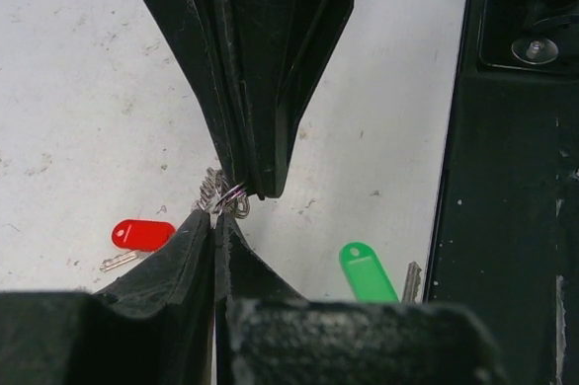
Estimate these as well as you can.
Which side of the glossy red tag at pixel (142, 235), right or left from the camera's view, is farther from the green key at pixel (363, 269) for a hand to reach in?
left
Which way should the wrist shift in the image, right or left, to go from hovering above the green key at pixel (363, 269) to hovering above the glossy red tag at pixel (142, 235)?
left
